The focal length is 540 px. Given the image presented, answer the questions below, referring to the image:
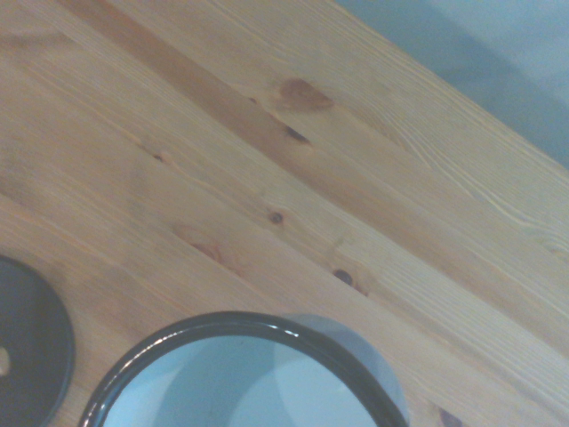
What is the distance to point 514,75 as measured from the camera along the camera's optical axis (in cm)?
88.5

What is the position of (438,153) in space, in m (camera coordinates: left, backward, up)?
(-0.153, -0.525, 0.065)

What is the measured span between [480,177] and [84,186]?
14.50 inches

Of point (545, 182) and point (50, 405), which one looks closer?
point (50, 405)

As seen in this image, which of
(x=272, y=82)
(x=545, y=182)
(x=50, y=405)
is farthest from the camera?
(x=545, y=182)

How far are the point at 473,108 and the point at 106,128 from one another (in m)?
0.352

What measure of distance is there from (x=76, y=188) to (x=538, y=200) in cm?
43.5

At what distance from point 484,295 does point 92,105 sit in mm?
396

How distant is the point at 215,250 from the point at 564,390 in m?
0.356

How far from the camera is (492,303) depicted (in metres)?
0.513

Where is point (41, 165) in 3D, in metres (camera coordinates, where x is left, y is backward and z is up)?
(0.198, -0.447, 0.044)

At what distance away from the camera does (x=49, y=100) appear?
0.456 metres

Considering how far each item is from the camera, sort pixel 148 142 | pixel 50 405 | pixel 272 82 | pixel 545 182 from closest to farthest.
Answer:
1. pixel 50 405
2. pixel 148 142
3. pixel 272 82
4. pixel 545 182

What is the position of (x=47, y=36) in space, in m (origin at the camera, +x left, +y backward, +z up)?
(0.200, -0.463, 0.157)

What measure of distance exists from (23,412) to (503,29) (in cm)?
79.8

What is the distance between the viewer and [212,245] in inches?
18.35

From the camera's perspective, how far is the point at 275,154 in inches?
19.31

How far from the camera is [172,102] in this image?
478 millimetres

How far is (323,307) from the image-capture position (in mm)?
479

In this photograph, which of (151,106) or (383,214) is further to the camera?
(383,214)

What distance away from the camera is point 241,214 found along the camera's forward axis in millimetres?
475

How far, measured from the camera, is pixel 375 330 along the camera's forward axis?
0.486 meters

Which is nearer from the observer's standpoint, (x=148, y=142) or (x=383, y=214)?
(x=148, y=142)
